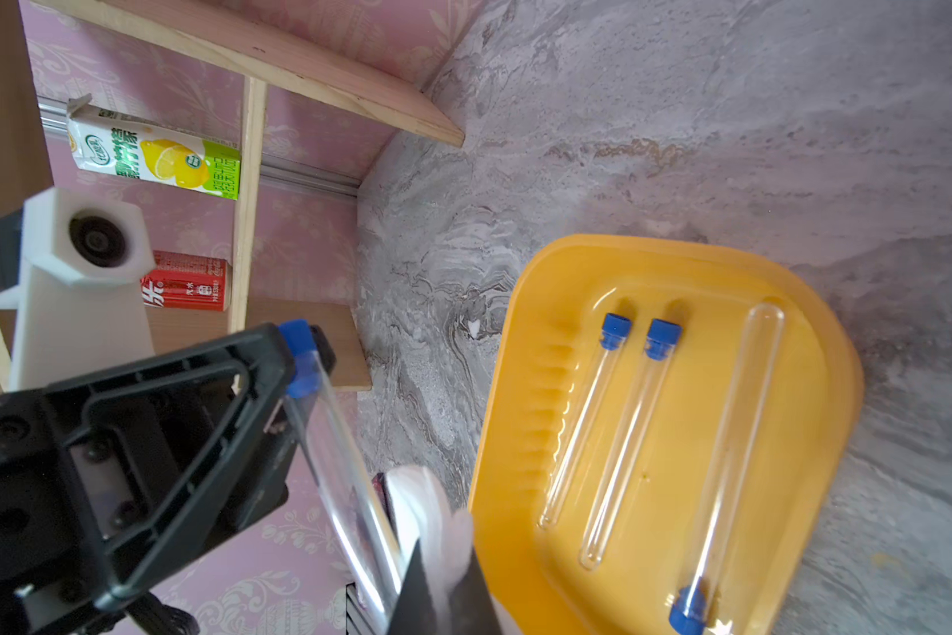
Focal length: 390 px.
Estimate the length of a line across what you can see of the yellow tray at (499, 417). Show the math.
Real size ≈ 17.3 cm
Opposite edges: (482, 433), (822, 505)
Size in pixels = √((822 − 482)² + (505 − 433)²) = 348 px
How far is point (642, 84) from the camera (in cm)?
24.8
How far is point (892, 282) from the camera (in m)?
0.15
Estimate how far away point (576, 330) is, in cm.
27.1
